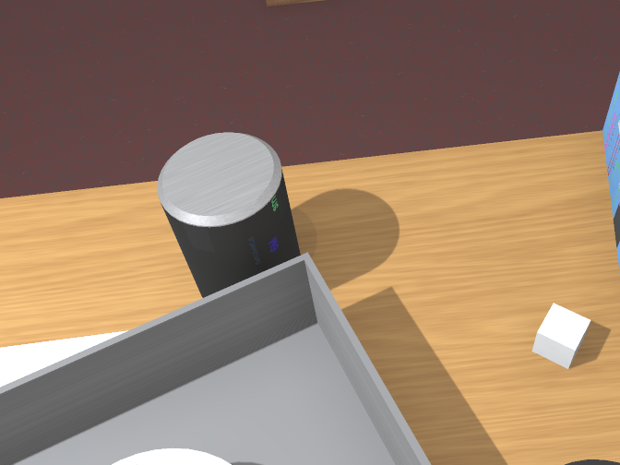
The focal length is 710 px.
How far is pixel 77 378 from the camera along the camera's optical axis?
1.326 feet

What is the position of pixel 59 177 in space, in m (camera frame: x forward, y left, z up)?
(1.882, 0.651, 0.143)

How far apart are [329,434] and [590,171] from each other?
11.11 inches

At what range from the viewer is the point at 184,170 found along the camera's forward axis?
422 mm

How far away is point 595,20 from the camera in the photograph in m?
2.033

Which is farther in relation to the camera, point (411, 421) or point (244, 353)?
point (244, 353)

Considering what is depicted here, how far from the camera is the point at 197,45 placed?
216.4 centimetres

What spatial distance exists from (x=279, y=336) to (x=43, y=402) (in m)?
0.144

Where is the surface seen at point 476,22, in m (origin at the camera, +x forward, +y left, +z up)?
(2.087, -0.495, 0.625)

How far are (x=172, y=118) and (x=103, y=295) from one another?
60.02 inches

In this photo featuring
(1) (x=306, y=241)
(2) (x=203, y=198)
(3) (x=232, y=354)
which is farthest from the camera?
(1) (x=306, y=241)

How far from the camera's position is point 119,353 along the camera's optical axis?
0.404 m

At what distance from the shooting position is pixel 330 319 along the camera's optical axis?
0.414 metres

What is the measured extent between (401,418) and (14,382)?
208 millimetres

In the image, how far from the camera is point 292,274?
421mm

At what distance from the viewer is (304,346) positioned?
462mm
